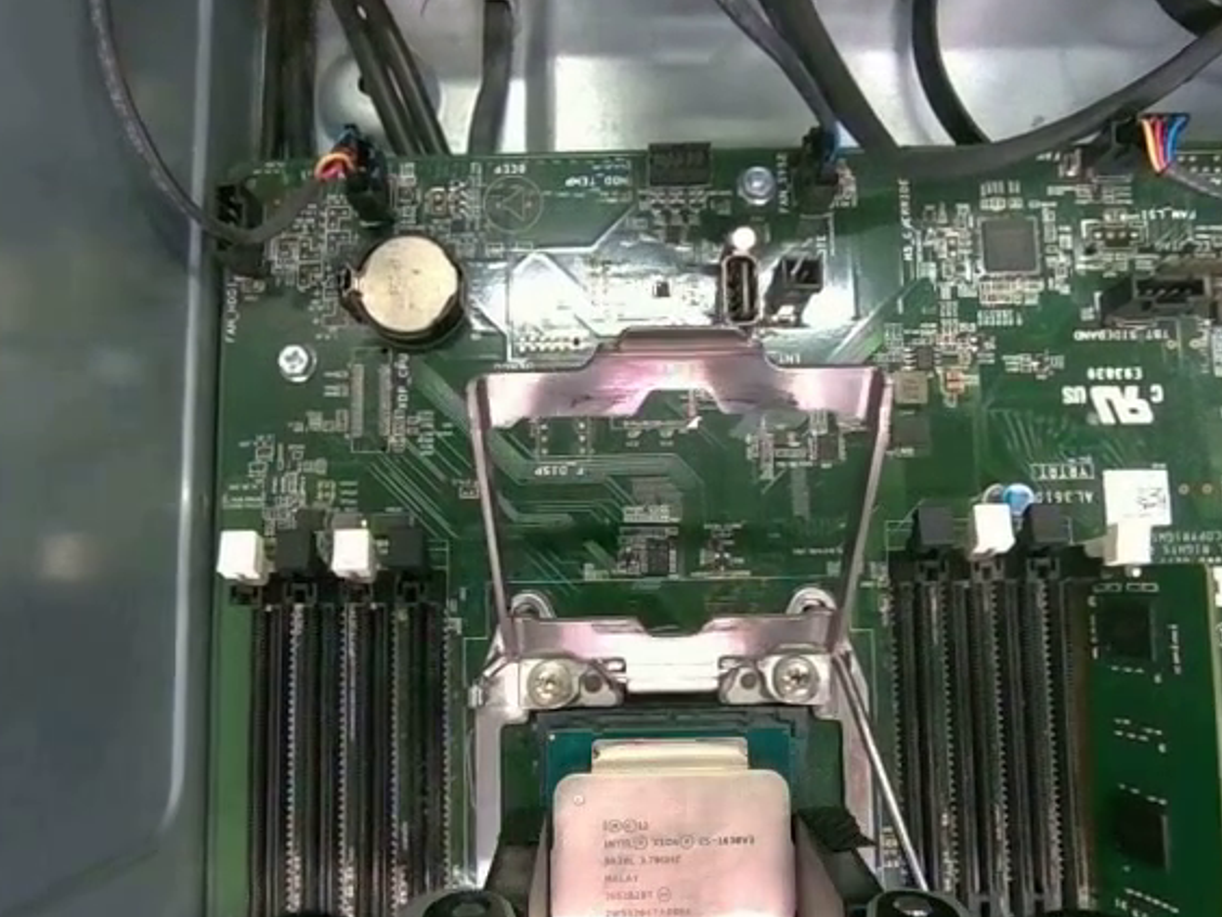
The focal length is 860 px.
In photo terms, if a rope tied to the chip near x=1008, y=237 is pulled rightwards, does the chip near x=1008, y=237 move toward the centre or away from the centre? Away from the centre.
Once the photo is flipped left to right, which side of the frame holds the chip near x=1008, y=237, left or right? Left.
